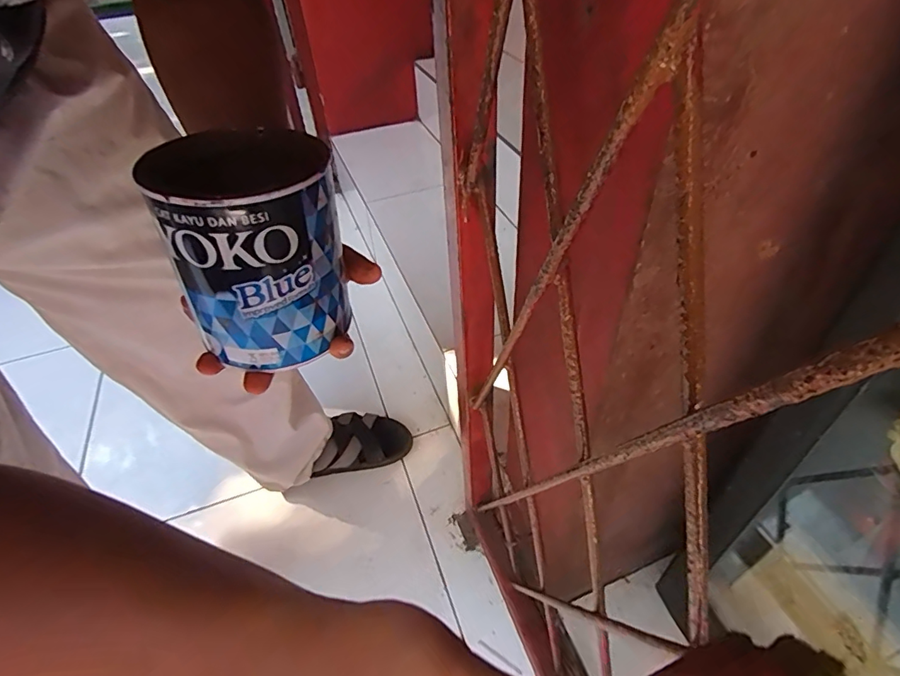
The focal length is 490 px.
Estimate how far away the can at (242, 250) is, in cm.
30.7
